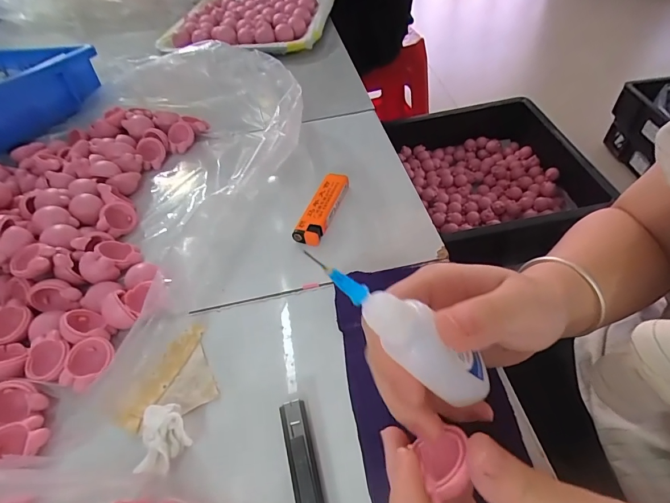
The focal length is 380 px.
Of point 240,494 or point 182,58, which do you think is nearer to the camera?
point 240,494

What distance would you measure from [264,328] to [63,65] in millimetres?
423

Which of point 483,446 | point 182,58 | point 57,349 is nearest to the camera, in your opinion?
point 483,446

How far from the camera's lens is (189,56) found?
0.400 m

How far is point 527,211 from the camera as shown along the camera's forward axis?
813mm

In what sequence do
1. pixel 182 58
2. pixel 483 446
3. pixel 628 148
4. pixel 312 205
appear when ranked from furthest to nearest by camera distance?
pixel 628 148
pixel 182 58
pixel 312 205
pixel 483 446

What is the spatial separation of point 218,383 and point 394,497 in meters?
0.146

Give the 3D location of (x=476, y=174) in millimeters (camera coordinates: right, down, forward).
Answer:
(342, -185, 925)

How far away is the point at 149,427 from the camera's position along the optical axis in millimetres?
214

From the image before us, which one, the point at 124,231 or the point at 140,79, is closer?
the point at 124,231

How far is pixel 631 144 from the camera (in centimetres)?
138.8

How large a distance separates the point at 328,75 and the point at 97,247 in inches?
16.48

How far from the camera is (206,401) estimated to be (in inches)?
9.53

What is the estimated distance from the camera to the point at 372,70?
1.094 meters

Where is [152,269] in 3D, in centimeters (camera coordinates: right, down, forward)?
(-14.4, 1.5, 30.3)

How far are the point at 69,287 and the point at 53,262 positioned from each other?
23 millimetres

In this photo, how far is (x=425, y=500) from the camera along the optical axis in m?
0.135

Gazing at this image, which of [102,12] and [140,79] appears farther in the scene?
[102,12]

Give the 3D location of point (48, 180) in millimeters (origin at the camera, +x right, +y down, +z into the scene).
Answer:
(-278, -69, 371)

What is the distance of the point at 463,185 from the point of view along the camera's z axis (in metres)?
0.906

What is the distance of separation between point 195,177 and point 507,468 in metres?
0.362

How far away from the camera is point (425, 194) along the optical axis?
2.906ft

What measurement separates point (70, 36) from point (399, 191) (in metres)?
0.767
